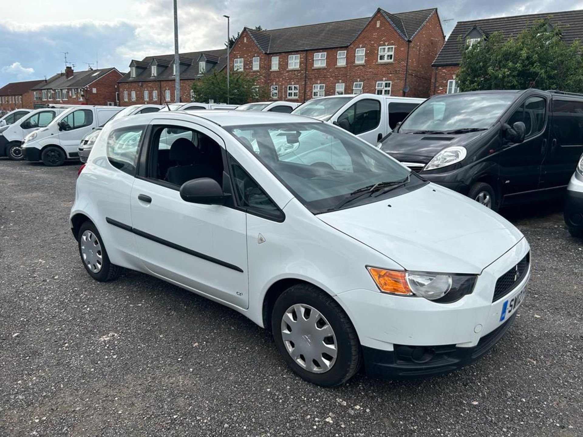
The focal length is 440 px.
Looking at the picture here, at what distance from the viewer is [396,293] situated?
7.46ft

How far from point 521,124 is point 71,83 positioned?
71.5 m

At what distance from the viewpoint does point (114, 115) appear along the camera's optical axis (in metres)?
14.8

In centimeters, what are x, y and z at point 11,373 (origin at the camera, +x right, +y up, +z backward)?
(-186, -103, -289)

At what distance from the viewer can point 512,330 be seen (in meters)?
3.39

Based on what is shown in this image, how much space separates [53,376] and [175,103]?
43.0ft

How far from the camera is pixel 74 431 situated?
2367 millimetres

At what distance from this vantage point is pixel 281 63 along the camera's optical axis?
133ft

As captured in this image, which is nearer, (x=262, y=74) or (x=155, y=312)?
(x=155, y=312)

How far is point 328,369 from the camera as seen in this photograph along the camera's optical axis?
103 inches

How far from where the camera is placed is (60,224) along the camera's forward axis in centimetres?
664

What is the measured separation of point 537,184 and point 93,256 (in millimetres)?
5968

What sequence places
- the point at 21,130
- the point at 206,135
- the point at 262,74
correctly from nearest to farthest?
the point at 206,135, the point at 21,130, the point at 262,74

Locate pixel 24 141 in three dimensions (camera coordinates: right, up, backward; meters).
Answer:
(-8.43, 2.43, -13.77)

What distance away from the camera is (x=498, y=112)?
5898 millimetres

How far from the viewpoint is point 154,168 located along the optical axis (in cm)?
365

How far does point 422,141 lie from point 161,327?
13.8 feet

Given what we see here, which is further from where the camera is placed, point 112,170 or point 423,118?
point 423,118

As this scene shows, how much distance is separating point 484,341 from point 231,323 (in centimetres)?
192

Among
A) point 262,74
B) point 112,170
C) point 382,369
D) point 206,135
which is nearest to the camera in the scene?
point 382,369

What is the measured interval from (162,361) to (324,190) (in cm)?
163

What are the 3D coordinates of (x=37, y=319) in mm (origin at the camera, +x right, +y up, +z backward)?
(-2119, -842, -3635)

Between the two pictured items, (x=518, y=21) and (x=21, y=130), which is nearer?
(x=21, y=130)
